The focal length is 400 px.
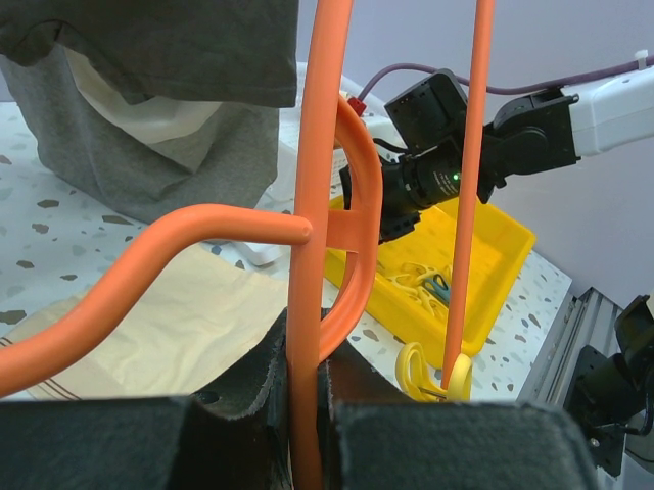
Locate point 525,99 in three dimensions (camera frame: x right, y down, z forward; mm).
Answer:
(173, -134, 356)

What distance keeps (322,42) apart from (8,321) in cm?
36.1

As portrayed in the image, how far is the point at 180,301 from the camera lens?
1.270 ft

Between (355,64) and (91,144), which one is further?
(355,64)

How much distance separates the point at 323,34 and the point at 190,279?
1.194 feet

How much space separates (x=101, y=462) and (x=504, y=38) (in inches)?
32.80

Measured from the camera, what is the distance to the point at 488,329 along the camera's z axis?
1.453 ft

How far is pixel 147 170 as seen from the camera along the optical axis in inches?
16.48

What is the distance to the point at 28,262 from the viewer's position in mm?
360

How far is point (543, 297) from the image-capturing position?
0.654m

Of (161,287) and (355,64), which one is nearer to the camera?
(161,287)

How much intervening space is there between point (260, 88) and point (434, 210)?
19.22 inches

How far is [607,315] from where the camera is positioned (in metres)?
0.682

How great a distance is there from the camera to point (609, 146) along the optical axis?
322 millimetres

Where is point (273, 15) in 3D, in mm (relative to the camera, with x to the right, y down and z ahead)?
(-41, -160, 272)

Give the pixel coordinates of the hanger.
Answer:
[307,204]

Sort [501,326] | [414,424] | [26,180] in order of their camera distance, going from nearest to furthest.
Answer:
[414,424] < [26,180] < [501,326]

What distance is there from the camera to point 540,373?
51.1cm
